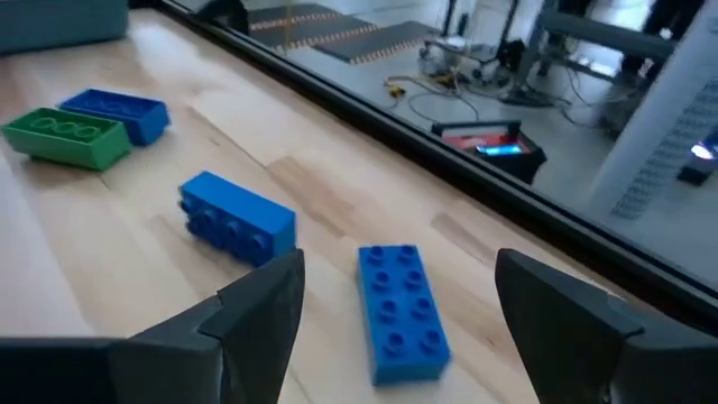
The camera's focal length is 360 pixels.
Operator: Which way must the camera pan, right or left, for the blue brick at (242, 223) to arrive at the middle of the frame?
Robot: Left
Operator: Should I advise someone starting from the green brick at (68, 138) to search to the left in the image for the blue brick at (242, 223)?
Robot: No
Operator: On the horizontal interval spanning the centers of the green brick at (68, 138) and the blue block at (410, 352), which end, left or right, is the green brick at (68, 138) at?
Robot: Left
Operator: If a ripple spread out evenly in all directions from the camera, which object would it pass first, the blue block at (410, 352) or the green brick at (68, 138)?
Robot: The blue block
